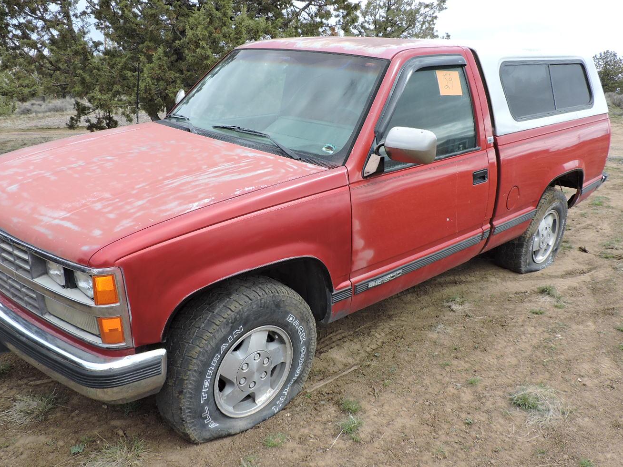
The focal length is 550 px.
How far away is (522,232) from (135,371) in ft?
11.2

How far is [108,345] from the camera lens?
2.28 meters

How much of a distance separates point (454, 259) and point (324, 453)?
66.8 inches

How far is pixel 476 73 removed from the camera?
12.4 ft

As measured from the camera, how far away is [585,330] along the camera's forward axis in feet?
13.2

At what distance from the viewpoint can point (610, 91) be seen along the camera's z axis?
27209mm

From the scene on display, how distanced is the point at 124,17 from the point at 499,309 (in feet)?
27.3

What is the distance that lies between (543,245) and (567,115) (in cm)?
118

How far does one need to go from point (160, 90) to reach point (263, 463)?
26.2ft

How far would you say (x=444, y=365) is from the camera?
11.7 ft

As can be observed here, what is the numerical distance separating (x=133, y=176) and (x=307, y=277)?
3.52 feet

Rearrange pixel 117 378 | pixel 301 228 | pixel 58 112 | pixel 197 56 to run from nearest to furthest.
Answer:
1. pixel 117 378
2. pixel 301 228
3. pixel 197 56
4. pixel 58 112

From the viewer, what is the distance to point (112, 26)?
975 cm

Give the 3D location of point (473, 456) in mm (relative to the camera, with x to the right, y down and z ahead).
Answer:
(809, 1120, 2789)

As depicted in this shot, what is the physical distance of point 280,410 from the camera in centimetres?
304

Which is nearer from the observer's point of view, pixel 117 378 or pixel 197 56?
pixel 117 378

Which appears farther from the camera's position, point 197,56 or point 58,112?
point 58,112

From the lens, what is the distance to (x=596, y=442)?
9.53ft

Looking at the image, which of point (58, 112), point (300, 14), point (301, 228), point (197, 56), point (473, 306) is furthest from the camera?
point (58, 112)

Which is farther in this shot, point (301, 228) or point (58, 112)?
point (58, 112)

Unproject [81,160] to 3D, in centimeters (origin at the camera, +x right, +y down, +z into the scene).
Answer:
(-127, -40, 298)

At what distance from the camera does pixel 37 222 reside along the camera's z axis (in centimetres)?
236

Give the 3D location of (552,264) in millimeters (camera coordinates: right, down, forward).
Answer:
(2275, 294, 5256)
